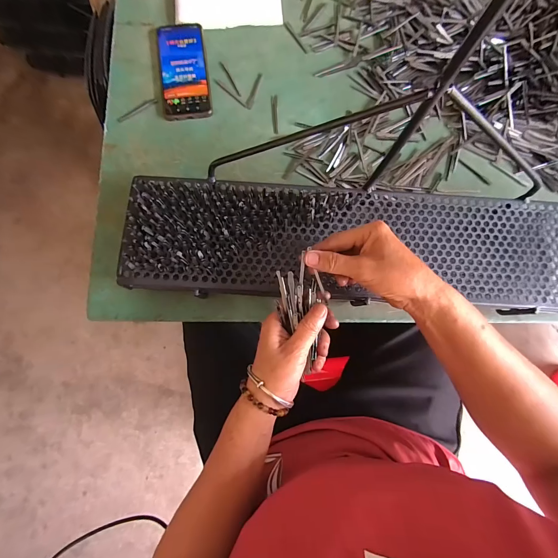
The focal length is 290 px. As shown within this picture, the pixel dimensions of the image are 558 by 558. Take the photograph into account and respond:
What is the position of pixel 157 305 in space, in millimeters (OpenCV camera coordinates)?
(-175, 39, 413)

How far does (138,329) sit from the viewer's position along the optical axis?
39.18 inches

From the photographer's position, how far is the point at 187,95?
45.4 centimetres

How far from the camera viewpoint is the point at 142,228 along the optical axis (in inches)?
13.56

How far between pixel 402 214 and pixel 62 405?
3.904ft

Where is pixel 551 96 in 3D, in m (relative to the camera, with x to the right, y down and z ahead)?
(0.411, -0.275, 0.433)

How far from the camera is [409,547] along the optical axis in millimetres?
200

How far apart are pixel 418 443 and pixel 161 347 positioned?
2.831 feet

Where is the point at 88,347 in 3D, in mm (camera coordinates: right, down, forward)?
(-665, 239, 1001)

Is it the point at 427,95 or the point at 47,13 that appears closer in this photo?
the point at 427,95

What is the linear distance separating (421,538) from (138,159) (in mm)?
544

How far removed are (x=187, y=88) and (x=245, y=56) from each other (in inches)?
4.51

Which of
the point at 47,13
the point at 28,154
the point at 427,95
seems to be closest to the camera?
the point at 427,95

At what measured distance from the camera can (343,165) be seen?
446 mm

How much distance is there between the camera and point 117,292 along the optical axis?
40.9 cm

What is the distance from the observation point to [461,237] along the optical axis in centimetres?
37.2

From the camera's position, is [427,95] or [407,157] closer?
[427,95]

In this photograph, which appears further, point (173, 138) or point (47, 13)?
point (47, 13)

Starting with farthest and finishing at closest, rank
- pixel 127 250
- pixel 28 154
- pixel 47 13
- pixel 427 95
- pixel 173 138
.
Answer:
1. pixel 28 154
2. pixel 47 13
3. pixel 173 138
4. pixel 127 250
5. pixel 427 95

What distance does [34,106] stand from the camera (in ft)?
3.614

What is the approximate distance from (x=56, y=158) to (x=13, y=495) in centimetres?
116.6

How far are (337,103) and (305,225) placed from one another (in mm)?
254

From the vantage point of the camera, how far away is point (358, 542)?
0.207 metres
